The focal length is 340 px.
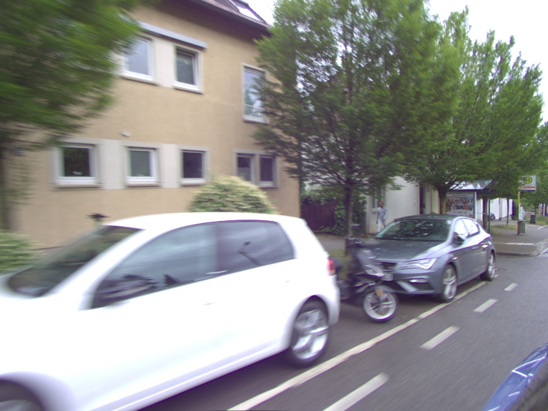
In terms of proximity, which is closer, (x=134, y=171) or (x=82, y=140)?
(x=82, y=140)

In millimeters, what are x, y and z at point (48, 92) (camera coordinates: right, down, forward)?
(-2389, -1146, 3421)

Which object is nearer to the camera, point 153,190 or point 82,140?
point 82,140

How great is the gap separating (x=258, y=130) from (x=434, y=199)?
1897 centimetres

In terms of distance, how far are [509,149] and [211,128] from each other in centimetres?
1104

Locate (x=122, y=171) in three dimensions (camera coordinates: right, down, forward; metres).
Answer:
(-3.86, -0.84, 8.34)

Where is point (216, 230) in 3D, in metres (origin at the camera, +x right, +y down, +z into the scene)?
(-0.50, 0.20, 2.88)

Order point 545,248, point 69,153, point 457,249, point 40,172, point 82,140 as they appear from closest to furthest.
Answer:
point 457,249, point 40,172, point 82,140, point 69,153, point 545,248

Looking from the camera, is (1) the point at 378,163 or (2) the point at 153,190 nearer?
(1) the point at 378,163

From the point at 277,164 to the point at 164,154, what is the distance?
456cm

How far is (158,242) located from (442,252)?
15.1ft

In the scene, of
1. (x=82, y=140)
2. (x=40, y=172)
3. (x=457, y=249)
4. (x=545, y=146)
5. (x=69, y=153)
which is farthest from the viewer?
(x=545, y=146)

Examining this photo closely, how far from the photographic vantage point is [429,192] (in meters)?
24.0

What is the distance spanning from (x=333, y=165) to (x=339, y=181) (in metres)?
2.44

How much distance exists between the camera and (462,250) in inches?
252

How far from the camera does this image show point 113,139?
8.17 m

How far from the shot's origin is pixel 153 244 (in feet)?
12.2

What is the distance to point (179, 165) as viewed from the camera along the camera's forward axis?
434 inches

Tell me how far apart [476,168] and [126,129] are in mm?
13872

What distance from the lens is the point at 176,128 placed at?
945 centimetres

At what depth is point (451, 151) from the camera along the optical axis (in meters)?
14.7

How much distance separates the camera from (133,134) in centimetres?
853

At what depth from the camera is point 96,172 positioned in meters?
7.98
